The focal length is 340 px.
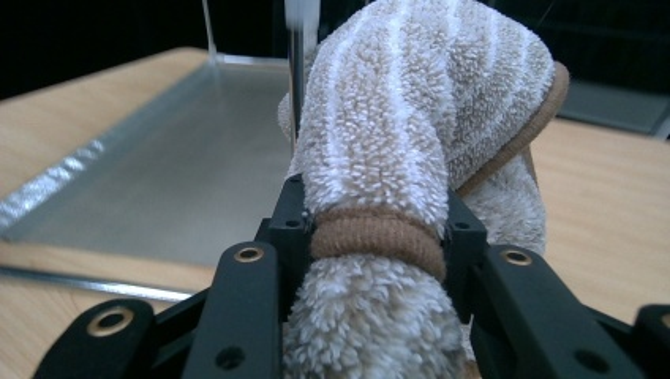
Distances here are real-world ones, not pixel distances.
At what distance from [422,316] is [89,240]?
0.901ft

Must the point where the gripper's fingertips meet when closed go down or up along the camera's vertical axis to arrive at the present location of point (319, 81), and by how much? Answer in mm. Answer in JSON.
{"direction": "up", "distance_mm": 39}

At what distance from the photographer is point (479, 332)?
0.246 ft

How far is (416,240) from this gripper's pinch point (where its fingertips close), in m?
0.040

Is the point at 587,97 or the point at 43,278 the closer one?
the point at 43,278

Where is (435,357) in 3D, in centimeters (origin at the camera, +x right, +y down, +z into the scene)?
(1.9, 3.2, 6.5)

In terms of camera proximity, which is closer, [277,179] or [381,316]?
[381,316]

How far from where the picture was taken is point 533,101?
10.8 centimetres

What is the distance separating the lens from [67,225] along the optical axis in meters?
0.268

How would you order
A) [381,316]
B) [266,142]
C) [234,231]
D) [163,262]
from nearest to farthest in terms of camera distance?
[381,316] < [163,262] < [234,231] < [266,142]

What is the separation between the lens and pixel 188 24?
1.378 meters

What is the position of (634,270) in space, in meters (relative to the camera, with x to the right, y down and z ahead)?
(0.218, 0.059, 0.247)

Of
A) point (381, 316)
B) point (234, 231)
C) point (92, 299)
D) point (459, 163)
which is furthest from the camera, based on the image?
point (234, 231)

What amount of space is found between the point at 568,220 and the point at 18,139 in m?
0.556

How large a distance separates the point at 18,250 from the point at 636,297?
43.1 cm

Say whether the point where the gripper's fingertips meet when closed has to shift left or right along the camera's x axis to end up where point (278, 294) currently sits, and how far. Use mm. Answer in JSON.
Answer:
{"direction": "left", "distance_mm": 19}

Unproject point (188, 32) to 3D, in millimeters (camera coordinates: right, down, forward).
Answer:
(-592, -641, 1391)

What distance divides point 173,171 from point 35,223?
110 millimetres

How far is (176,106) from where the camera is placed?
1.482ft

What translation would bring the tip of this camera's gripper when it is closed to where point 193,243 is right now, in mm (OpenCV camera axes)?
(-113, 34, 142)

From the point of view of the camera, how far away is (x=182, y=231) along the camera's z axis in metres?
0.266

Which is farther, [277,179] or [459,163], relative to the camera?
[277,179]

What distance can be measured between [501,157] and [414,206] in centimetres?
6.0

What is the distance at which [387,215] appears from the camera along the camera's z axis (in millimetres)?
76

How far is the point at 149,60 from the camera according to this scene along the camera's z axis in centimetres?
60.6

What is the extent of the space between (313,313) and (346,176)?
32 millimetres

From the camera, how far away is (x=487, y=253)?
74 millimetres
